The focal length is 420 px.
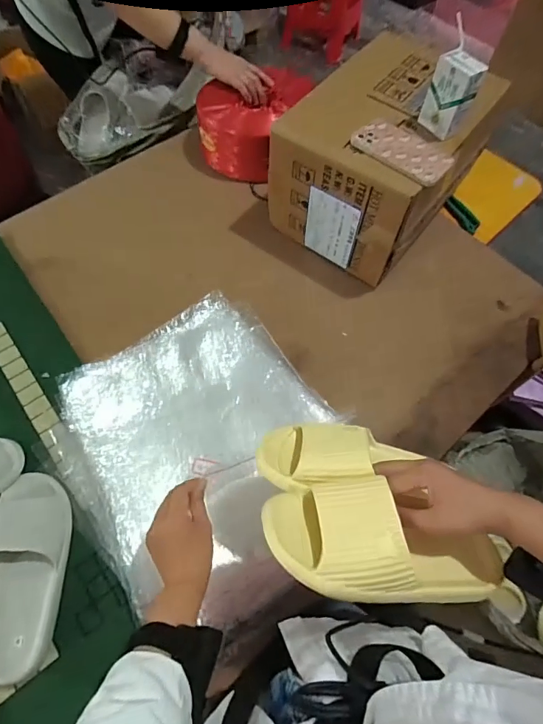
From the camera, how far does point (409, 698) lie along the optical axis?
0.868ft

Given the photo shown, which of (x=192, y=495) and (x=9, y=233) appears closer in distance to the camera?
(x=192, y=495)

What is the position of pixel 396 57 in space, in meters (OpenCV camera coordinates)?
(0.236, -0.573, 0.792)

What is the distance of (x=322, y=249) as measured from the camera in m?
0.852

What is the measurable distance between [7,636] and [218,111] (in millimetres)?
983

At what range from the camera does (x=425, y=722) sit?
0.245 m

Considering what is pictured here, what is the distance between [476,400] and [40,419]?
741 millimetres

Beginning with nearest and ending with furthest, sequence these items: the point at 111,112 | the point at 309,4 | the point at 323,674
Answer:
the point at 323,674, the point at 111,112, the point at 309,4

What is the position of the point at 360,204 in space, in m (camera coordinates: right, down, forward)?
(0.149, -0.264, 0.705)

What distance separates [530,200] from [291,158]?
61.2 centimetres

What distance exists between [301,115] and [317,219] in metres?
0.174

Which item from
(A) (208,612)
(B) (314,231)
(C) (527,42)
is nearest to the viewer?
(A) (208,612)

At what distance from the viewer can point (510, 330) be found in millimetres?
805

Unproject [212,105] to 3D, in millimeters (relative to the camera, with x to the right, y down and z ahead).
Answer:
(-125, -550, 899)

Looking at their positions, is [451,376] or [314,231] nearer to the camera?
[451,376]

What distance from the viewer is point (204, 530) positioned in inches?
18.61

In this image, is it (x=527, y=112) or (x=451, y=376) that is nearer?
(x=451, y=376)

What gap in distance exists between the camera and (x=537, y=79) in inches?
66.79

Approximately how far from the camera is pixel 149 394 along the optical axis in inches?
27.03

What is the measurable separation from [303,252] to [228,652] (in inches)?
28.15

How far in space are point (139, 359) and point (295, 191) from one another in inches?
16.34

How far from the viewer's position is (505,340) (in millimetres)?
803

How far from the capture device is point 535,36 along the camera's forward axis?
1621 millimetres
